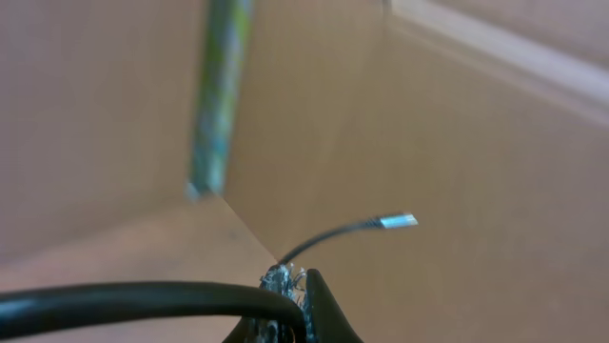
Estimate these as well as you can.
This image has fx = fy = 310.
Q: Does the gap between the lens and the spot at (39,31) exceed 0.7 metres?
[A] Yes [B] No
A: [B]
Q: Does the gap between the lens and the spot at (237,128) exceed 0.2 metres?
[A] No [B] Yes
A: [B]
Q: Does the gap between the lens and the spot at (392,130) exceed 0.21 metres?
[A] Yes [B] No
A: [A]
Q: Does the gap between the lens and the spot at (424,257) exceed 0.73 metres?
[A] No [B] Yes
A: [A]
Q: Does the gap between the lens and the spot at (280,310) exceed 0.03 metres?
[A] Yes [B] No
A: [A]
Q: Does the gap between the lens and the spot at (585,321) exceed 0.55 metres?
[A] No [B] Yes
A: [A]
